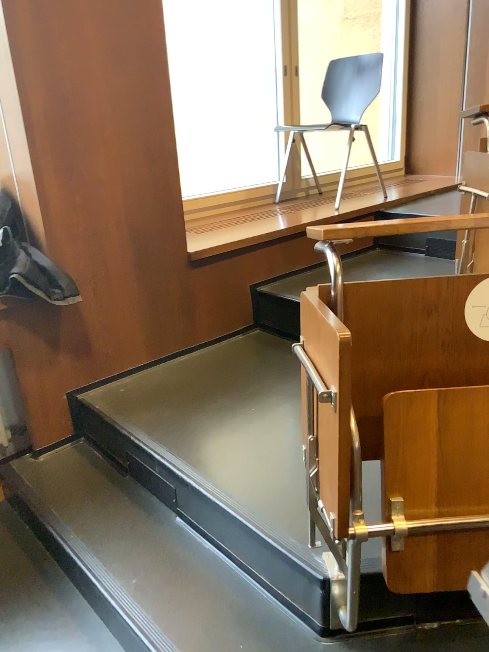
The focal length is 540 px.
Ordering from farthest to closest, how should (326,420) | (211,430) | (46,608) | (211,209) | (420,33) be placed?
(420,33)
(211,209)
(211,430)
(46,608)
(326,420)

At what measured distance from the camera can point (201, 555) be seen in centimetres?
158

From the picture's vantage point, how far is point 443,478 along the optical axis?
1.09m

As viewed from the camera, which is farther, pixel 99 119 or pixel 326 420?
pixel 99 119

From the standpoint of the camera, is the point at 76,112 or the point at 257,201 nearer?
the point at 76,112

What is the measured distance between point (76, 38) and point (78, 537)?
164cm

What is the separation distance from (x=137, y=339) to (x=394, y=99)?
304cm

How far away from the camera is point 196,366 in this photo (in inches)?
94.1

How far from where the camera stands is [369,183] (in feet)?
12.8

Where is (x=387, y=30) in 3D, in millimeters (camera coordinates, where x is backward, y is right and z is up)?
(-4082, 1082, 2169)

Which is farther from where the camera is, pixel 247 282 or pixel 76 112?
pixel 247 282

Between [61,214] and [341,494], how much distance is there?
1440 mm

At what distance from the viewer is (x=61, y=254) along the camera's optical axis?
198 cm

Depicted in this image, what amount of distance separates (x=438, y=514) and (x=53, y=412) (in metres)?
1.51

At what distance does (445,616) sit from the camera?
4.30 feet

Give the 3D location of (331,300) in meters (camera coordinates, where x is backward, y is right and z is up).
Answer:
(-1.08, 0.17, 0.04)

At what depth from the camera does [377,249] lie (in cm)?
334

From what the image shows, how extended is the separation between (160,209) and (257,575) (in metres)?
1.43

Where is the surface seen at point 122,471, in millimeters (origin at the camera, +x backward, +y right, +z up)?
(-1935, -432, -543)

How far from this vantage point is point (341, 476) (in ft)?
3.24

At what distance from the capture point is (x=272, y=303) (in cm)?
258

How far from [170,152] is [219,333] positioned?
0.88 metres

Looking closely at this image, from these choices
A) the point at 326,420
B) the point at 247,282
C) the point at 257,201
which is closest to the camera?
the point at 326,420
